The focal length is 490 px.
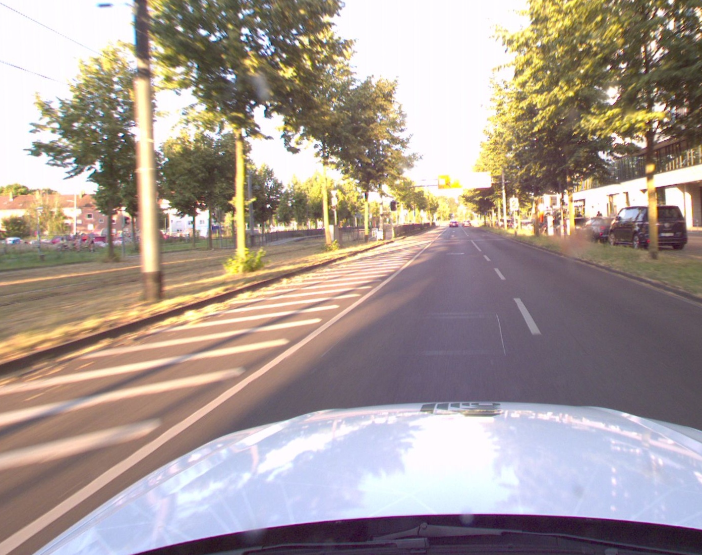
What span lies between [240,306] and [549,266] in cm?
905

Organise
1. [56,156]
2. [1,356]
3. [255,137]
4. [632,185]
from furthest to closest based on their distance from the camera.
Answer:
[632,185]
[56,156]
[255,137]
[1,356]

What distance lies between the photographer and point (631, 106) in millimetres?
11126

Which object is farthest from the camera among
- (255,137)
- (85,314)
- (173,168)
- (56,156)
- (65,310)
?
(173,168)

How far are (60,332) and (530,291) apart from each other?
7485 millimetres

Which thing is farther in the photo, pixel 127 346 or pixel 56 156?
pixel 56 156

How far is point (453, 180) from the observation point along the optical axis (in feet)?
186

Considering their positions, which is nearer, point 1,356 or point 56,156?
point 1,356

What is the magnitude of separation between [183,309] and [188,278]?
6.32m

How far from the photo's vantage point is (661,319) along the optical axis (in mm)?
6251

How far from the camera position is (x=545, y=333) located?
6.08 m

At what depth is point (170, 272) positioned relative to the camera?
18130mm

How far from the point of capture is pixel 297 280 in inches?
539

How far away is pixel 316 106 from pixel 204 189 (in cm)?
2192

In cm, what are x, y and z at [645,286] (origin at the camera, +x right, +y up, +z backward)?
(596, -25, -906)

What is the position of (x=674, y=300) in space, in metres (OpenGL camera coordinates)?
(5.46, -0.44, -7.48)

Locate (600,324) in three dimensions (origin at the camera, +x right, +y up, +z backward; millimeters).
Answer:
(3435, -670, -6312)

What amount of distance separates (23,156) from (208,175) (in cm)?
1047

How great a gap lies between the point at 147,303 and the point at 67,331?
98.9 inches

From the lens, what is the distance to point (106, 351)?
7017 mm

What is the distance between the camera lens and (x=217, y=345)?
677 centimetres

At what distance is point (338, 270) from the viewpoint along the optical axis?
1612 centimetres

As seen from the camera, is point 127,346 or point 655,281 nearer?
point 127,346
